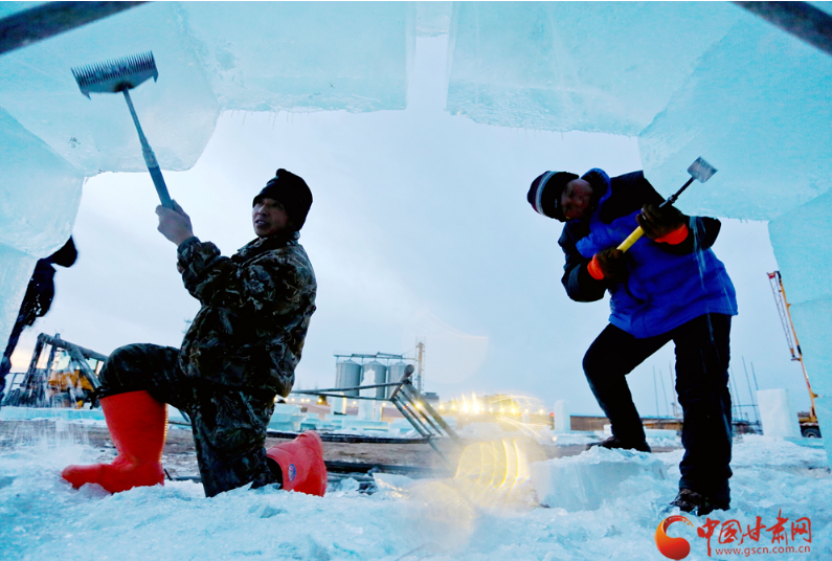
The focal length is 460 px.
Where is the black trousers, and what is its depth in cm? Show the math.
Pixel: (689, 387)
Opposite edges: (611, 324), (728, 498)
Size in pixels = √((728 − 611)² + (498 − 324)²) = 210 px
Physical size ≈ 78.2 cm
Distance from the camera = focal length × physical size ÷ size in pixels = 460 × 78.2 ÷ 210 = 171.3 cm
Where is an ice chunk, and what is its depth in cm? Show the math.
Pixel: (590, 477)
Opposite edges: (535, 488), (662, 464)
Size in pixels = √((662 − 535)² + (488 − 464)²) = 129 px
Physical size ≈ 55.4 cm
Distance from the camera = focal length × physical size ÷ size in pixels = 460 × 55.4 ÷ 129 = 197.6 cm
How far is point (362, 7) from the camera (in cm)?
136.1
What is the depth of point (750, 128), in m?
1.262
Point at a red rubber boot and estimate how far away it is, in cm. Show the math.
Pixel: (130, 444)
Opposite edges: (105, 488), (154, 399)
Size in pixels = √((154 − 105)² + (488 − 399)²) = 102 px
Physical size ≈ 36.9 cm
Distance from the camera = focal length × physical size ÷ size in pixels = 460 × 36.9 ÷ 102 = 166.4 cm
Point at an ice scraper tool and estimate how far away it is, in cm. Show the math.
Pixel: (122, 84)
Opposite edges: (109, 61), (173, 206)
Size in pixels = √((173 − 109)² + (206 − 61)²) = 158 px
Physical size ≈ 49.9 cm
Distance from the camera = focal length × physical size ÷ size in pixels = 460 × 49.9 ÷ 158 = 145.3 cm
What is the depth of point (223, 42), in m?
1.433
